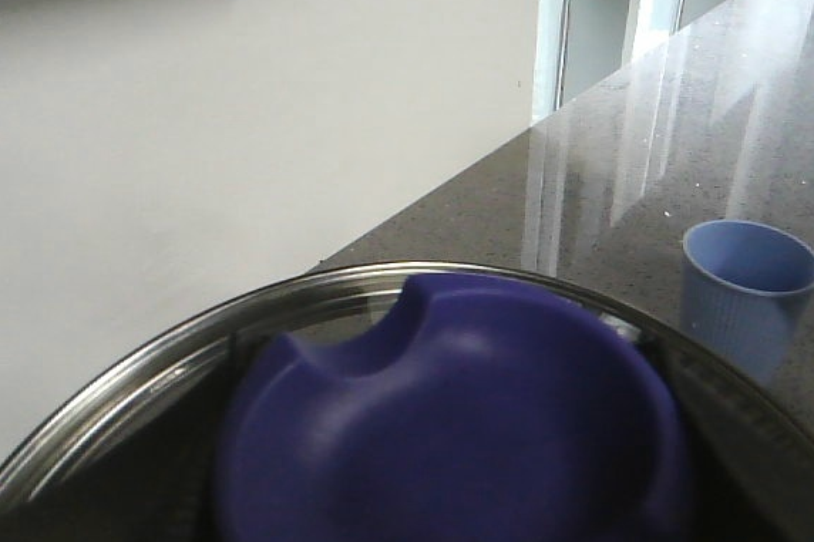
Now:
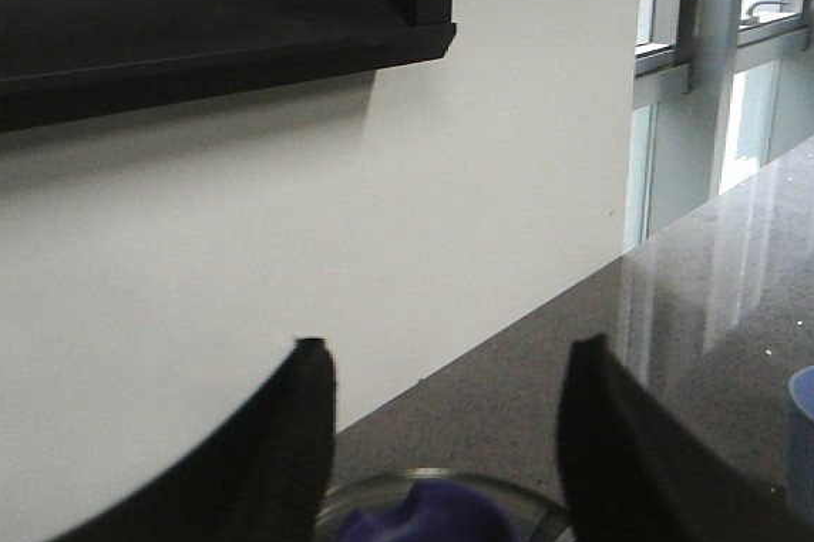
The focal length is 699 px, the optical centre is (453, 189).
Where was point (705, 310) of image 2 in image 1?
[611, 178]
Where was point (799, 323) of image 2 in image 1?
[696, 185]
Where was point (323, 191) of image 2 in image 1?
[193, 57]
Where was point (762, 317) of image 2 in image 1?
[662, 182]
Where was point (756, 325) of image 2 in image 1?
[656, 188]
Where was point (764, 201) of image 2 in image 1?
[671, 69]
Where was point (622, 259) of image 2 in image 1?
[530, 131]
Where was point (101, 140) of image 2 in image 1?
out of view
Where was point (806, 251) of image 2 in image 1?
[708, 116]
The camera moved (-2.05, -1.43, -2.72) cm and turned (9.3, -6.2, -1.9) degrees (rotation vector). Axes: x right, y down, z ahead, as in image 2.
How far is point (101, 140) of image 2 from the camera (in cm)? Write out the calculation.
In image 1: out of view, so can't triangulate
Depth by eye ~ 36.8 cm
